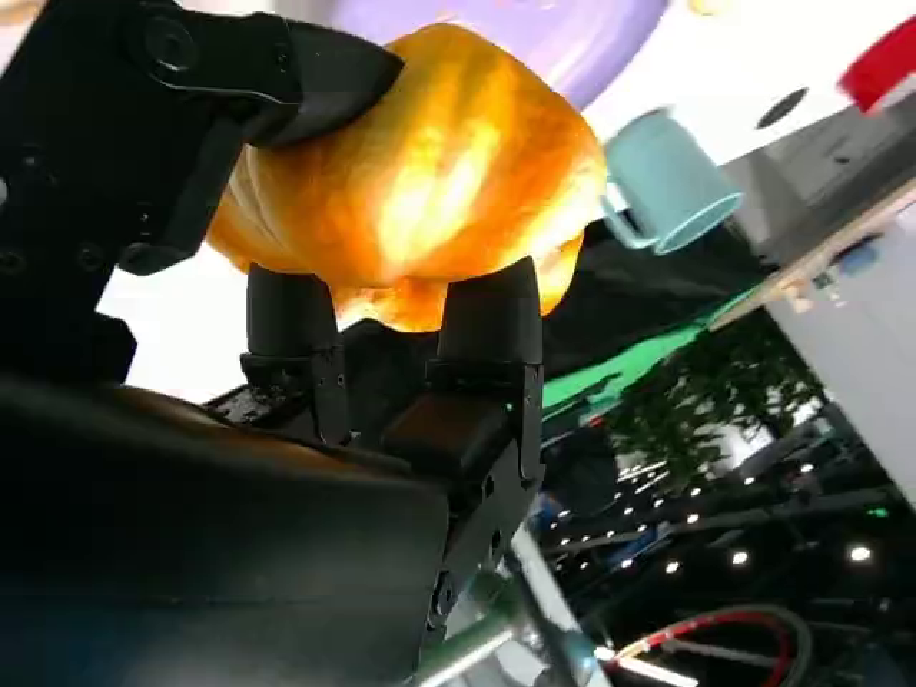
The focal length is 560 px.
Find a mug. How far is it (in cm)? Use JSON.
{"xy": [679, 196], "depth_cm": 43.3}
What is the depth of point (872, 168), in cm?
164.9
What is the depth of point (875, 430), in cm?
226.4
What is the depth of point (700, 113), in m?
0.496
